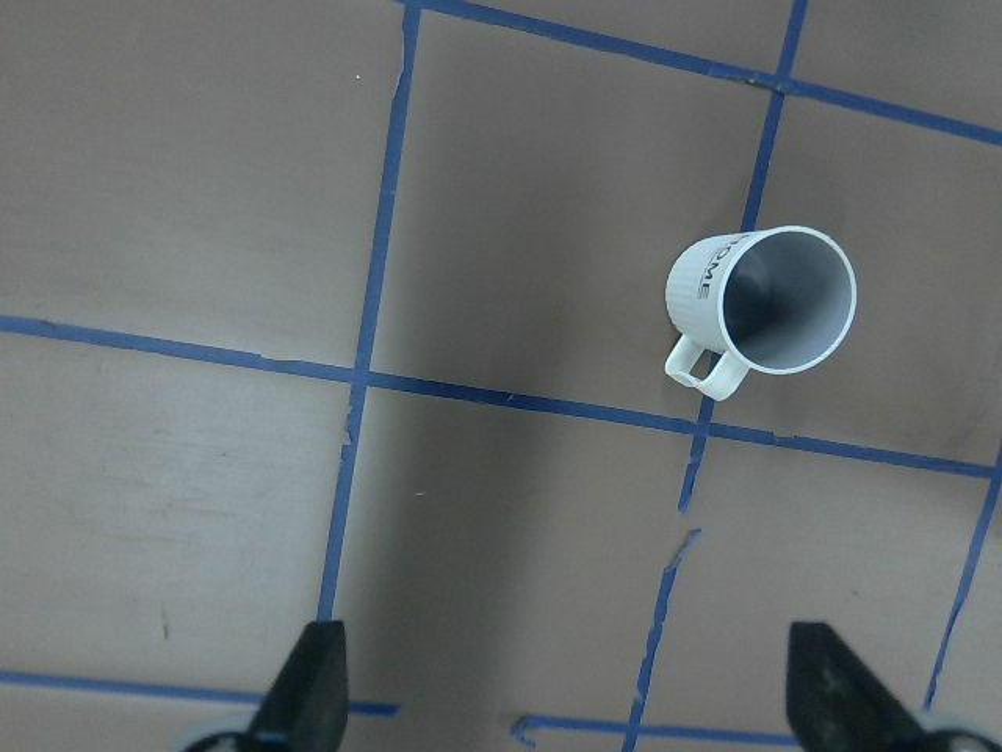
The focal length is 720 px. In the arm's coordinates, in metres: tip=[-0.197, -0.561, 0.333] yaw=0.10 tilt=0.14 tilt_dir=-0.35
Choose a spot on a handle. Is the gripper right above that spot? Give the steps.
Handle: at (728, 372)
Where the gripper would land: (459, 381)
Error right in the picture ≈ 0.150 m
Error up in the picture ≈ 0.015 m
Picture right, in the arm's axes = (cos(yaw), sin(yaw)) = (cos(0.10), sin(0.10)) = (0.995, 0.100)
Picture up, in the arm's axes = (-sin(yaw), cos(yaw)) = (-0.100, 0.995)
Move = error right * picture right + error up * picture up = 0.150 * (0.995, 0.100) + 0.015 * (-0.100, 0.995) = (0.148, 0.030) m
New position = tip + move = (-0.197, -0.561) + (0.148, 0.030) = (-0.049, -0.531) m
Distance to move = sqrt(0.148^2 + 0.030^2) = 0.151 m
Lined up (within 0.02 m)? 0.151 >= 0.02, so no
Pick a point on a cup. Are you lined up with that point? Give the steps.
Cup: at (763, 298)
Where the gripper would land: (459, 381)
Error right in the picture ≈ 0.211 m
Error up in the picture ≈ 0.052 m
Picture right, in the arm's axes = (cos(yaw), sin(yaw)) = (cos(0.10), sin(0.10)) = (0.995, 0.100)
Picture up, in the arm's axes = (-sin(yaw), cos(yaw)) = (-0.100, 0.995)
Move = error right * picture right + error up * picture up = 0.211 * (0.995, 0.100) + 0.052 * (-0.100, 0.995) = (0.205, 0.073) m
New position = tip + move = (-0.197, -0.561) + (0.205, 0.073) = (0.008, -0.488) m
Distance to move = sqrt(0.205^2 + 0.073^2) = 0.218 m
Lined up (within 0.02 m)? 0.218 >= 0.02, so no
